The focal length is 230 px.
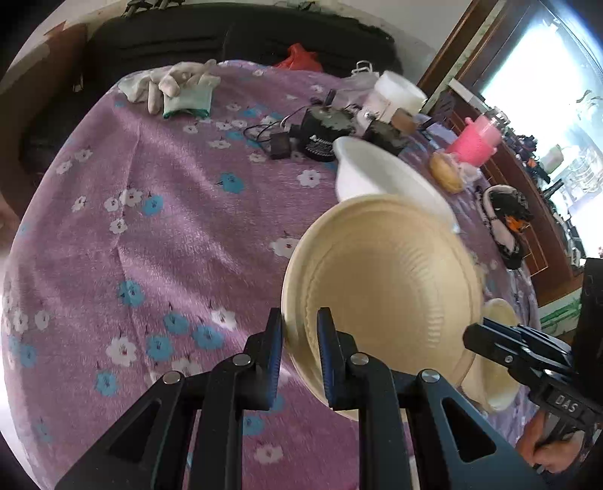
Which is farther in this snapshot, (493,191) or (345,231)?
(493,191)

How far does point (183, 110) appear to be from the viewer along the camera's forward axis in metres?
0.24

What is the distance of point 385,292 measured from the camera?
0.16 meters

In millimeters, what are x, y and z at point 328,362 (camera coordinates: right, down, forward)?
(10, 39, 77)

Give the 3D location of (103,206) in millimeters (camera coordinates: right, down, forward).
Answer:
(-194, -47, 163)

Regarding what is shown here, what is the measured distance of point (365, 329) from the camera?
15.2cm

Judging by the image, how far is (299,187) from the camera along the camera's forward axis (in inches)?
9.34

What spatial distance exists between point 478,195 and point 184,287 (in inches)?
20.14

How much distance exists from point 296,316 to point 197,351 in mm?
91

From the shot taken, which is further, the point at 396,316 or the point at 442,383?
the point at 396,316

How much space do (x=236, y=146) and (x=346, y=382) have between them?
25.7 centimetres

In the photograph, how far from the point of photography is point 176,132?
0.23m

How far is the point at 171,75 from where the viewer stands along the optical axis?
0.22 metres

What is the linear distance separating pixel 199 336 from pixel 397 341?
14.6 cm

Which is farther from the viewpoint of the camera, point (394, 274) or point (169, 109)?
point (169, 109)

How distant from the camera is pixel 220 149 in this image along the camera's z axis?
23.2 centimetres

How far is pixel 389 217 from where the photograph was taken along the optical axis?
0.15m

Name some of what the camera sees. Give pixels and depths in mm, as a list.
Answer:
- table [158, 234]: 170 mm
